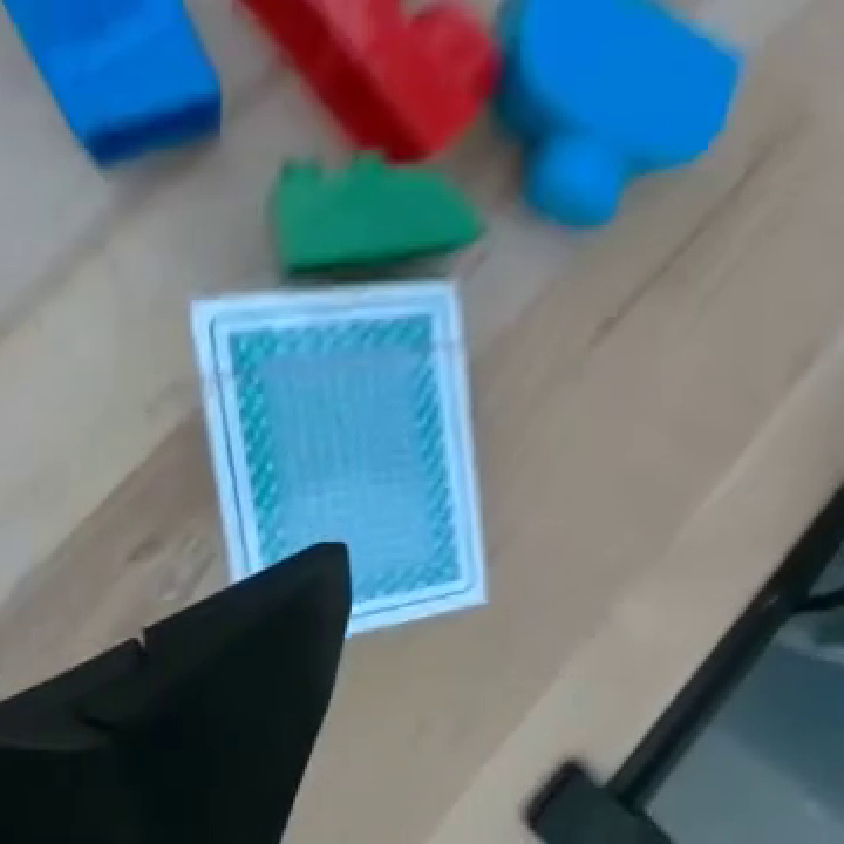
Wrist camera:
> Does forward motion of 60 mm put the gripper's fingertips on the near side of the point level with the small blue block near (617, 85)?
a) Yes
b) No
a) Yes
> Gripper fixed: must the red block near (404, 71) move left to align with it?
a) No
b) Yes
a) No
> Image-space vertical direction of the small blue block near (617, 85) relative to the green block near (376, 212): up or down?
a) up
b) down
a) up
> Would a person carrying the small blue block near (617, 85) over to the red block near (404, 71) have to move it toward the right or the left side of the photo?
a) left
b) right
a) left
> Would you say my fingertips are to the left of the green block near (376, 212)?
a) Yes
b) No
b) No
> Is the red block near (404, 71) down or up from the green block near (376, 212), going by the image?
a) down
b) up
b) up
